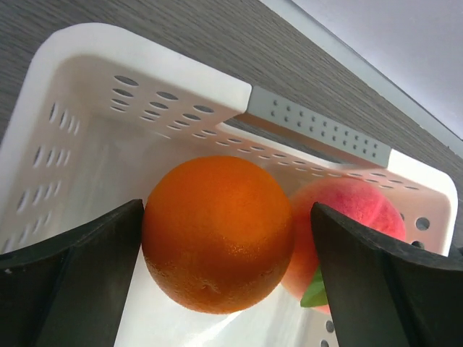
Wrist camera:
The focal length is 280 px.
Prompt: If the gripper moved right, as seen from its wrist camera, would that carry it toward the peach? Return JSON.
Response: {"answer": "yes"}

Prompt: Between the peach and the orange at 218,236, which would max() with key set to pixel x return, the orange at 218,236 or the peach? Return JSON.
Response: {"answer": "the peach"}

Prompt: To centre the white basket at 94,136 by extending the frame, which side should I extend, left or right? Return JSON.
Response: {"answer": "left"}

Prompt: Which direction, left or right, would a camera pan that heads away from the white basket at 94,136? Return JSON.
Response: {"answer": "right"}

